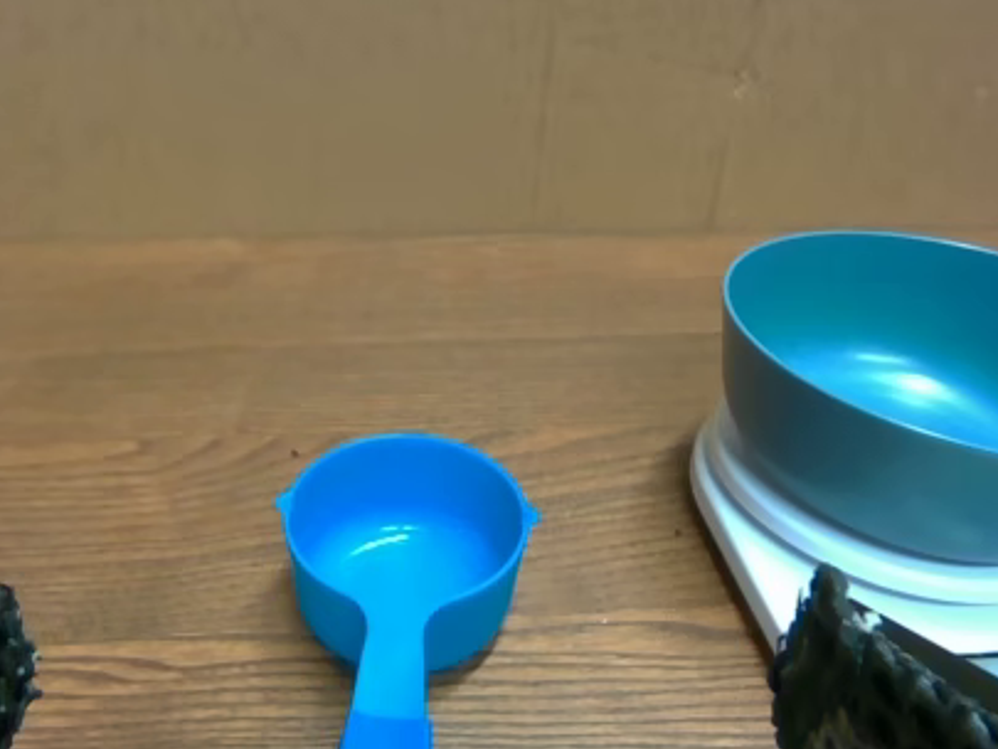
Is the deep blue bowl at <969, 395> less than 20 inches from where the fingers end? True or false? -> true
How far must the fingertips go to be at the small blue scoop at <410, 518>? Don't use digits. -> nine inches
